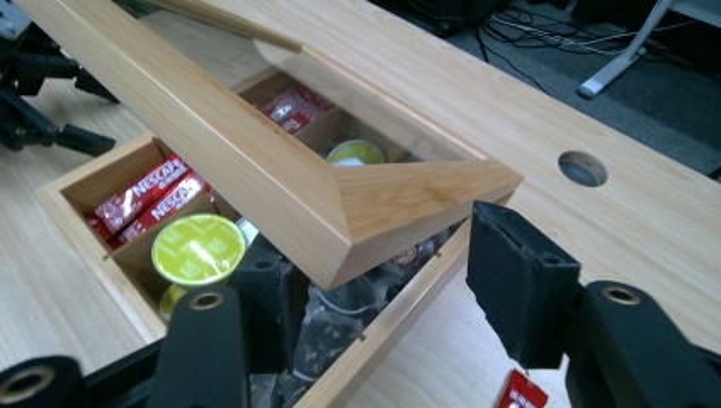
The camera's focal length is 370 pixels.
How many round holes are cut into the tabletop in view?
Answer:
There is one round hole in the tabletop.
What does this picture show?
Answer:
A robot gripper is near a partly open wooden box with a clear-topped lid, holding red sachets, green-lidded capsules and other small packets on a light wooden table.
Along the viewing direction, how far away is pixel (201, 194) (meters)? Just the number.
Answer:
0.244
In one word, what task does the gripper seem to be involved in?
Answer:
Organizing
